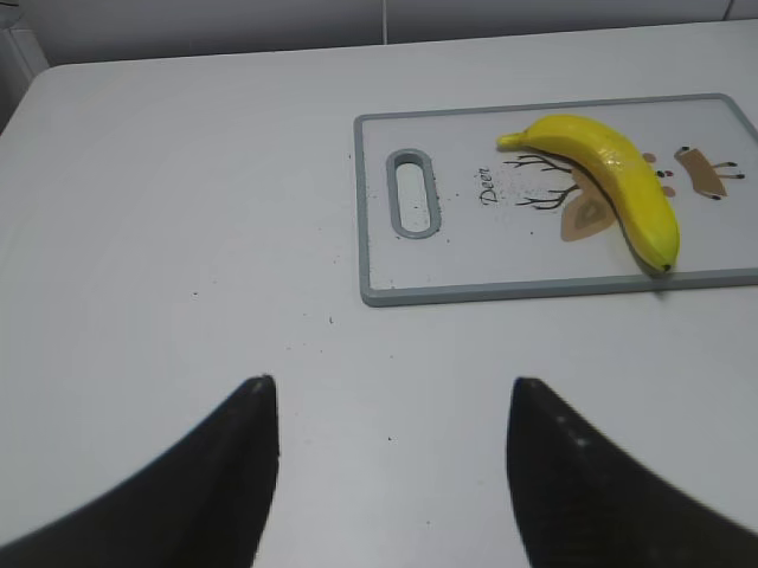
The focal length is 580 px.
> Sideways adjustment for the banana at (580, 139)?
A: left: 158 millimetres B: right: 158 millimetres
B
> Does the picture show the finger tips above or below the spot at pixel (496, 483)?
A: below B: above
B
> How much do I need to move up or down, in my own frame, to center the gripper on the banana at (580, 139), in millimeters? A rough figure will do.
up: 3 millimetres
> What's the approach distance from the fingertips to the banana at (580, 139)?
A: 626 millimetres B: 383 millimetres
B
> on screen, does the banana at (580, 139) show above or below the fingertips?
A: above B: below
A
